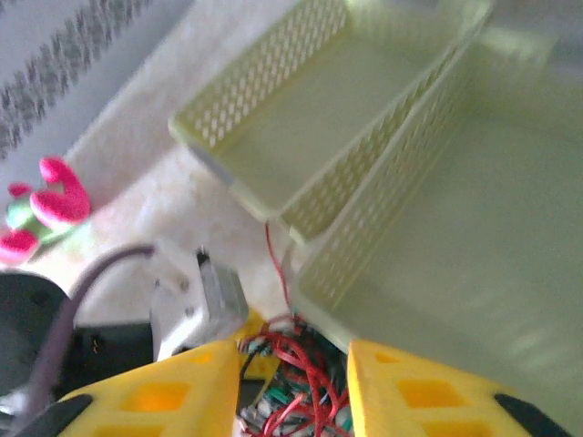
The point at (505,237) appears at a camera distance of 30.3 centimeters.
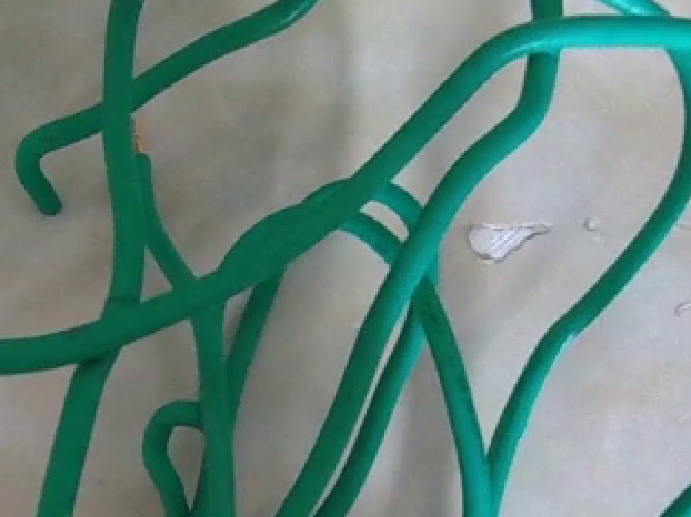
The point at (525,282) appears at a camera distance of 12.6 centimeters.
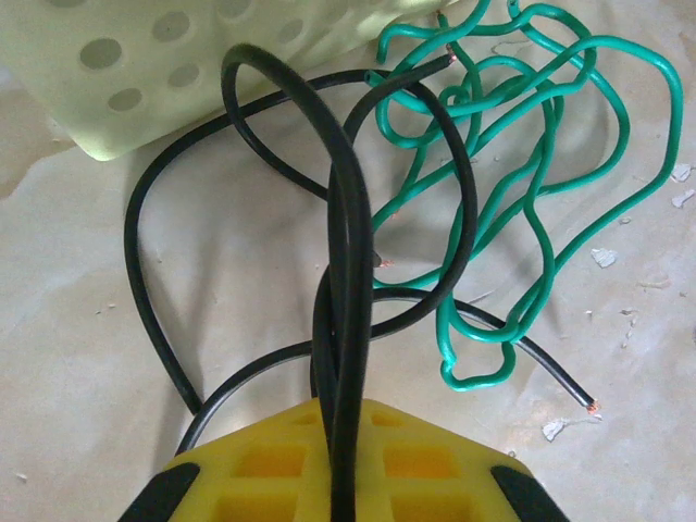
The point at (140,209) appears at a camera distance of 11.5 centimeters.
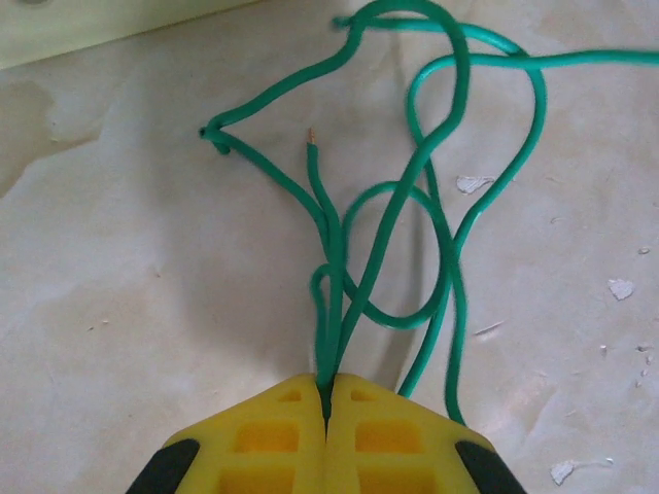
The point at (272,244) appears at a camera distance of 10.7 centimeters.
